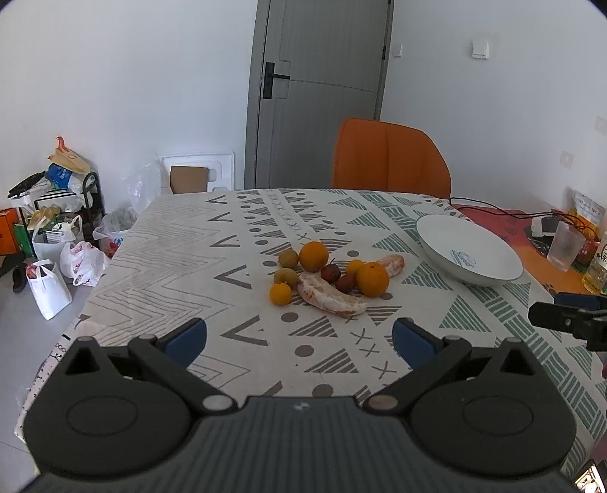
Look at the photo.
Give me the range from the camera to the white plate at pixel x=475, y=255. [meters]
0.439 m.

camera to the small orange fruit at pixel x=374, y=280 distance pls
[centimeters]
32.2 cm.

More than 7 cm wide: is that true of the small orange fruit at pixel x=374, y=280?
No.

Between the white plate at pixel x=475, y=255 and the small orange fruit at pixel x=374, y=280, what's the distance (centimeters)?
25.7 cm.

